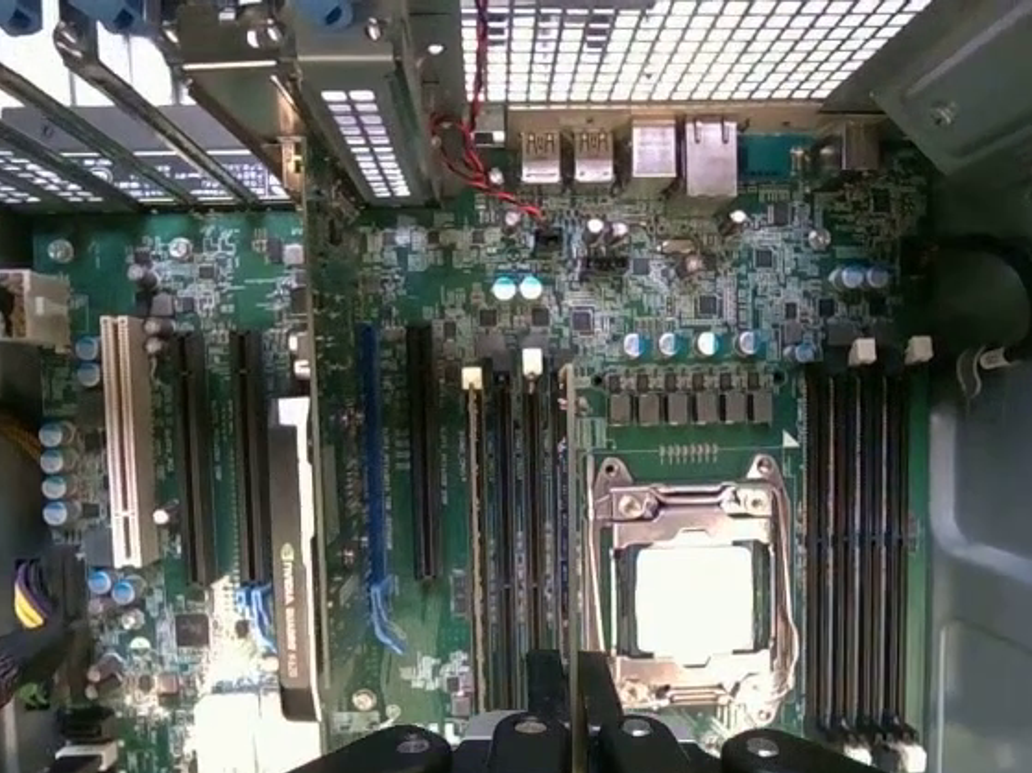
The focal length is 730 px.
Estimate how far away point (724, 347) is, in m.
0.264
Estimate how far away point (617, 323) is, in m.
0.262
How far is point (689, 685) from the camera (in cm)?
26.6
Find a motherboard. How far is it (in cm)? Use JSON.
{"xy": [510, 499], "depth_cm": 26.2}
